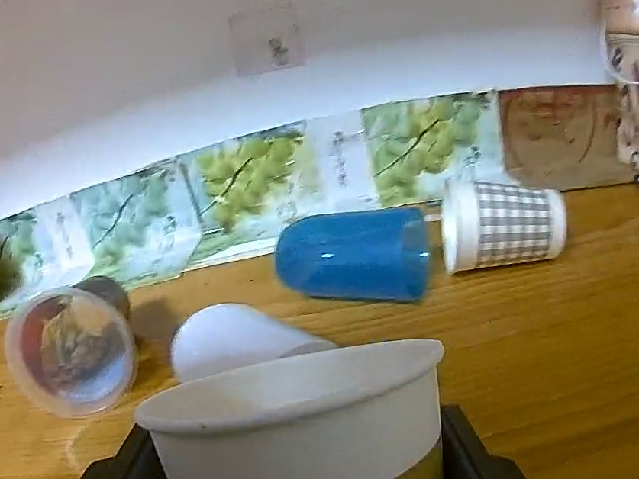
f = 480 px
In a camera frame with z pointing forward, is the z-offset from the white cup at (227, 335) to the paper cup at (303, 470) negative or positive? Negative.
Which way in the image would the white cup at (227, 335) need to slide to cover the blue cup at (371, 252), right or left? Right.
Suppose one were moved onto the camera's line of sight to the other, both keeping their distances. Which of the paper cup at (303, 470) or the blue cup at (371, 252) would do the blocking? The paper cup.
Turn the image a quarter turn anticlockwise: which of the blue cup at (371, 252) or the paper cup at (303, 470) is then nearer the left-hand edge? The blue cup.
Which side of the white cup at (227, 335) would I tap, left or right as seen in the image, to move it farther from the blue cup at (371, 252)? Right.
With y measured upward from the image's bottom edge, which of the paper cup at (303, 470) or the blue cup at (371, 252) comes first when sorting by y descending? The blue cup.
